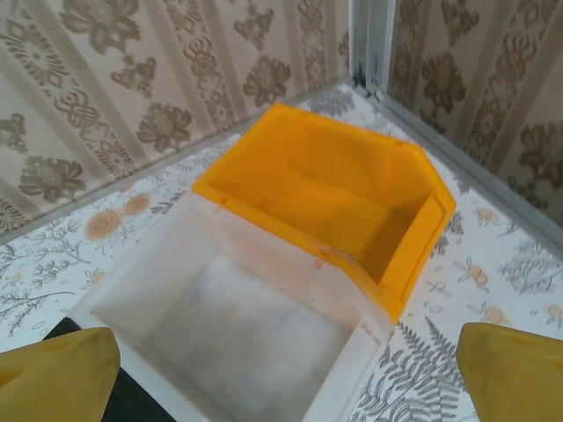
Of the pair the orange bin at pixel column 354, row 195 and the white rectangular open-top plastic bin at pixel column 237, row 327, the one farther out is the orange bin.
